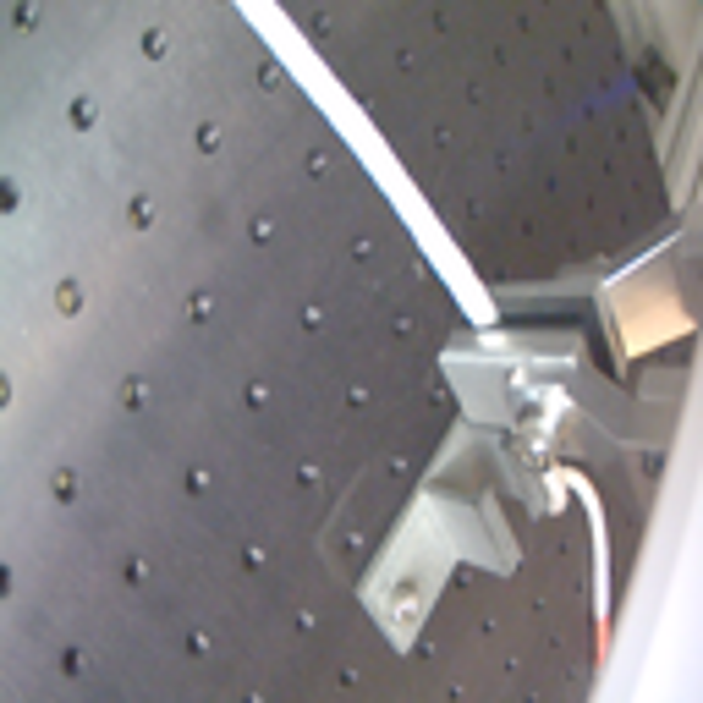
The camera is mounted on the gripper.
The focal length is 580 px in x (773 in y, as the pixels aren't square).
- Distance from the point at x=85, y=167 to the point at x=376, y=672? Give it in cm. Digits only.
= 14.7
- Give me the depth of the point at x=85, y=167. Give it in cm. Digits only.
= 12.9
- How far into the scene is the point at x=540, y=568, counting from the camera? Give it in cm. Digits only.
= 23.7
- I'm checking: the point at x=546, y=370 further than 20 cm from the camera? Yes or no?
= no
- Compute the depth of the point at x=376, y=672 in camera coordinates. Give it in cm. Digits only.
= 18.3
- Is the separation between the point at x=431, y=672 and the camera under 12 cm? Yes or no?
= no
